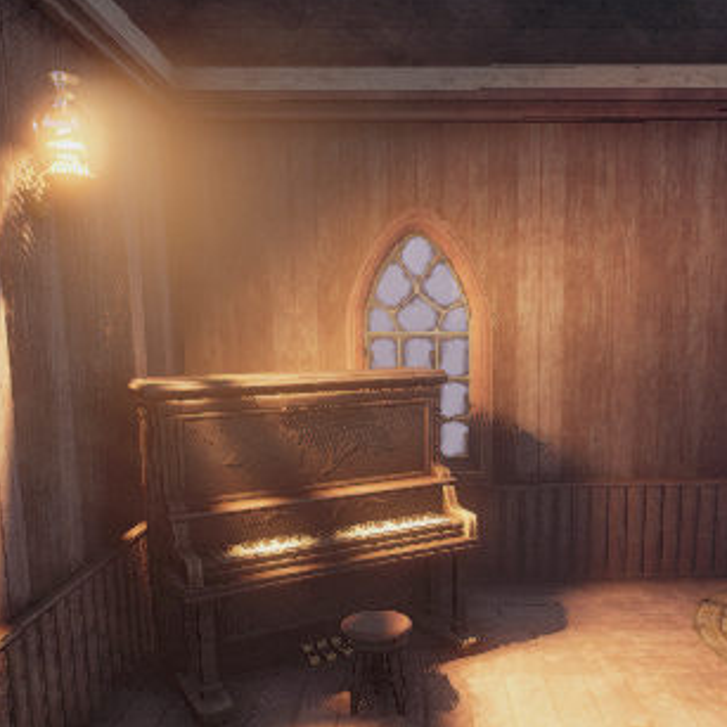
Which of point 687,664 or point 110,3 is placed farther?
point 110,3

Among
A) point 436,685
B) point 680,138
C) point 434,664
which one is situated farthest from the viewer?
point 680,138

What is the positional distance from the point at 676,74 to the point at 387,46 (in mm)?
2249

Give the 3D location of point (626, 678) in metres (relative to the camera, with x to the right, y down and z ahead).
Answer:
(1.64, 1.96, 4.39)

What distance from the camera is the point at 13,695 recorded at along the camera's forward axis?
3.43 m

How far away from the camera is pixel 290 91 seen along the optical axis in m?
6.15

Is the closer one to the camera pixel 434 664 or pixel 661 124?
pixel 434 664

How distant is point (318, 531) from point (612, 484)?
111 inches

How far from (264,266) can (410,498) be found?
2.38 metres

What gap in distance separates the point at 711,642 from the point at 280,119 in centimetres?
498

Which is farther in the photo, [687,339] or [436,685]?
[687,339]

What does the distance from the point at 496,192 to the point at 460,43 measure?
1161 millimetres

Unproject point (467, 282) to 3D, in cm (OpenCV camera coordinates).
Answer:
(87, -62, 615)

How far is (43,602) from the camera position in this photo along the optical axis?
378 cm

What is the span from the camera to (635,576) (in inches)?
243

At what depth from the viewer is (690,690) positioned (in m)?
4.19

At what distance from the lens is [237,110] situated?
20.4ft

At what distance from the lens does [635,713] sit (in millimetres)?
3962

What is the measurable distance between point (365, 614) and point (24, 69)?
332 cm

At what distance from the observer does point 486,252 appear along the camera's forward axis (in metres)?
6.19

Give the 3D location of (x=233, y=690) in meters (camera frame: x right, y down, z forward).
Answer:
(-0.78, 2.00, 4.51)

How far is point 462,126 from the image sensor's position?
20.2ft

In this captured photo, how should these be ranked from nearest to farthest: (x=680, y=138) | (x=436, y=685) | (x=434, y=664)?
(x=436, y=685)
(x=434, y=664)
(x=680, y=138)
